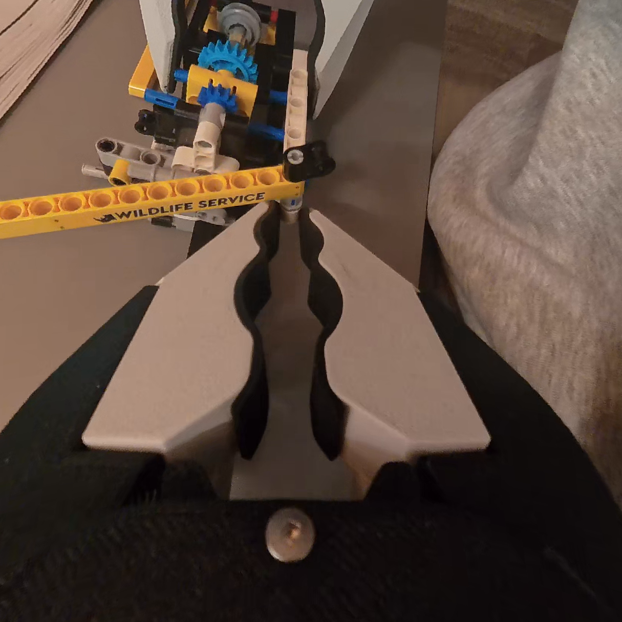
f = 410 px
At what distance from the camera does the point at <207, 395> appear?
0.074 meters
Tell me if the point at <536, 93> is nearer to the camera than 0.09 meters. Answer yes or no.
no
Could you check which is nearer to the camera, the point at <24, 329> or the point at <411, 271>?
the point at <24, 329>
